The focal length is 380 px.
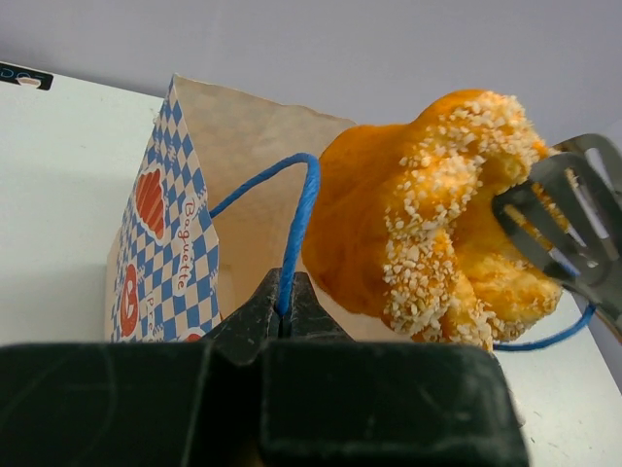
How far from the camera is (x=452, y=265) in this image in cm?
15.7

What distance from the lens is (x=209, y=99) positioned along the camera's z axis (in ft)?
0.815

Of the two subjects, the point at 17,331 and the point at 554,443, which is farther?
the point at 554,443

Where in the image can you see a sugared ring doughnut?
(428, 214)

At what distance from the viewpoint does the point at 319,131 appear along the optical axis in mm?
286

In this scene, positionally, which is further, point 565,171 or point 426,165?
point 565,171

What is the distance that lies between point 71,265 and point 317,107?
0.465 meters

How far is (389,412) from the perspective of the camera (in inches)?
1.23

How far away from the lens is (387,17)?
0.551m

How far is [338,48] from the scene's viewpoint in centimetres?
58.4

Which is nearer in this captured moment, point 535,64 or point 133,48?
point 133,48

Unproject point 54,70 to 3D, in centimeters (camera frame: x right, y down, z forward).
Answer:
(-36.8, -24.7, 55.8)

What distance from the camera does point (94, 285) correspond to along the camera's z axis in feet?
1.417

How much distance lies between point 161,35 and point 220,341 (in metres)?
0.578

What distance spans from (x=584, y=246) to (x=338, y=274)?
0.114 meters

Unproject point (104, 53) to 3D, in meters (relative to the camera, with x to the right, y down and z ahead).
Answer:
(-0.288, -0.266, 0.545)

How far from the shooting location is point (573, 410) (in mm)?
631

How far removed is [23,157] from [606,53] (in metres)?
0.921
